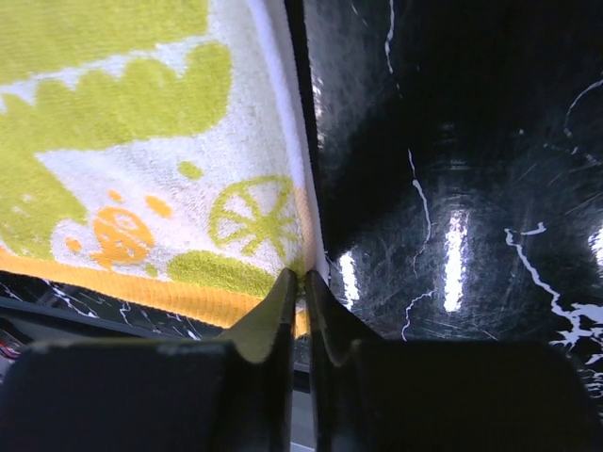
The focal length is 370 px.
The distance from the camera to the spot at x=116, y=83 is 11.4 cm.
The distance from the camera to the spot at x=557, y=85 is 8.0 cm.
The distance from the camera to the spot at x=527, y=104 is 8.5 cm.
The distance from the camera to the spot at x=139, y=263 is 18.3 cm.
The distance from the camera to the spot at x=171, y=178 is 13.6 cm.
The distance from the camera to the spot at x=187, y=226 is 15.2 cm.
